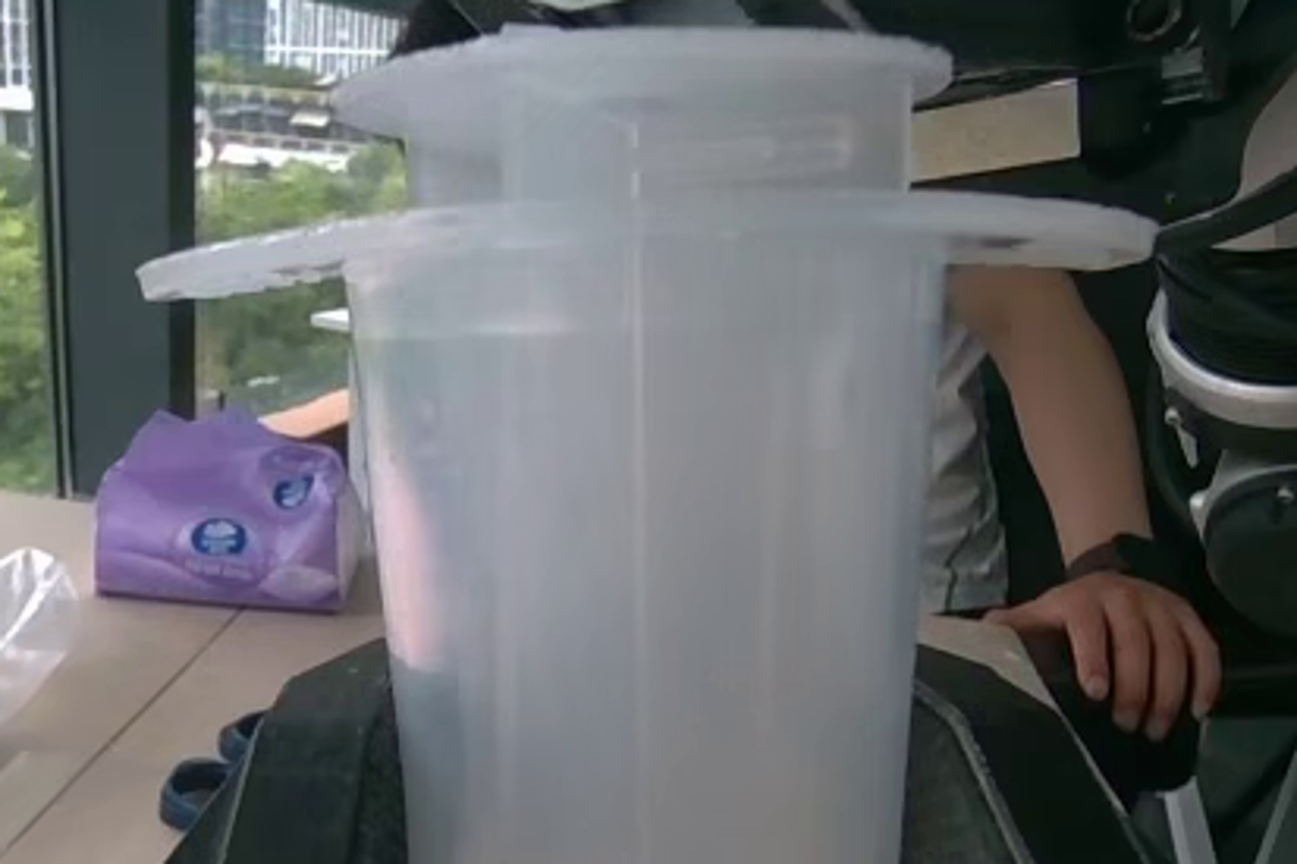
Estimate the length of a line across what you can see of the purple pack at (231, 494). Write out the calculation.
True size ≈ 8.7 cm
Edges: (224, 605), (237, 417)
Size in the image = √((237 − 224)² + (605 − 417)²) = 188 px
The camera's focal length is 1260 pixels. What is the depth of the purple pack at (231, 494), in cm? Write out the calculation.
Depth = focal length × true size ÷ size in the image = 1260 × 8.7 ÷ 188 = 58.3 cm
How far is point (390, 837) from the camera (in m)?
0.08
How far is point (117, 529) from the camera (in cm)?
54.6
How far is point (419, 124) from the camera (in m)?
0.07
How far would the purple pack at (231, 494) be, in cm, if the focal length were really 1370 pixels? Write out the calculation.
Depth = focal length × true size ÷ size in the image = 1370 × 8.7 ÷ 188 = 63.4 cm
